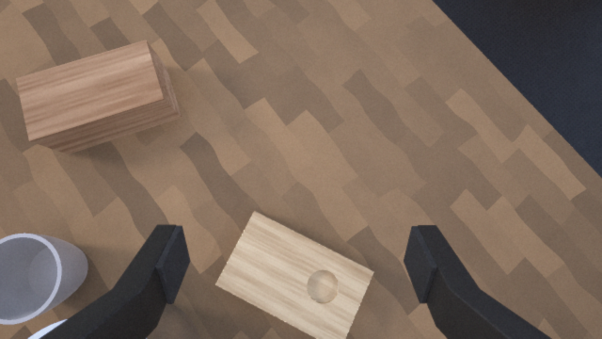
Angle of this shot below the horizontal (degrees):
79
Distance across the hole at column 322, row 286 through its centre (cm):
1.9
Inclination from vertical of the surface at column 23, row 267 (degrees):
17
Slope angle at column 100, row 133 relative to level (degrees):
90
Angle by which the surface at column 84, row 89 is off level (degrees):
0
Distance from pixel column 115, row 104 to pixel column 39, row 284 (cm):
11.7
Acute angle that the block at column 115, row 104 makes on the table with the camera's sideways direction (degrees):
20
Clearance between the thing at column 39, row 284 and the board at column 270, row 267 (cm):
7.7
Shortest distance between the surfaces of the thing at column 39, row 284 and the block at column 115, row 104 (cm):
5.2
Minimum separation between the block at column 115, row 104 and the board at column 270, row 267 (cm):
8.4
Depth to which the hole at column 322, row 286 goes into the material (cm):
0.4
